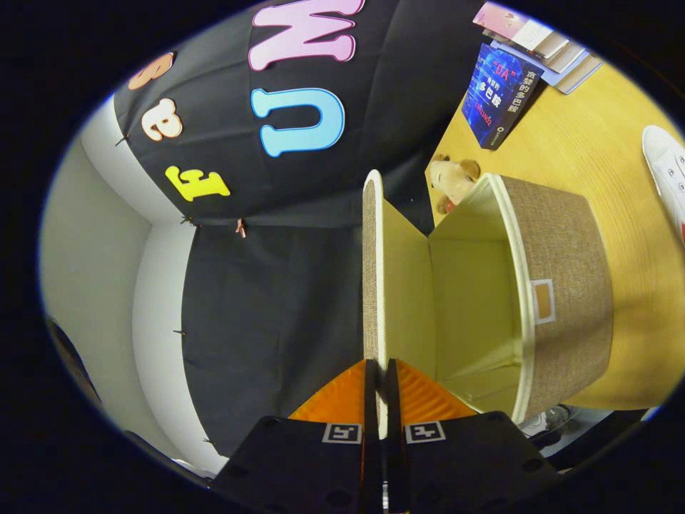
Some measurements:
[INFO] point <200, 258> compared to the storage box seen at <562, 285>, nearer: the storage box seen at <562, 285>
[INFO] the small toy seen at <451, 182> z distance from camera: 19 in
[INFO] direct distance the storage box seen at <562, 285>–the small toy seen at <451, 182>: 17 in
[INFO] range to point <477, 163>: 18 in
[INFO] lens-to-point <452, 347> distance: 12 in
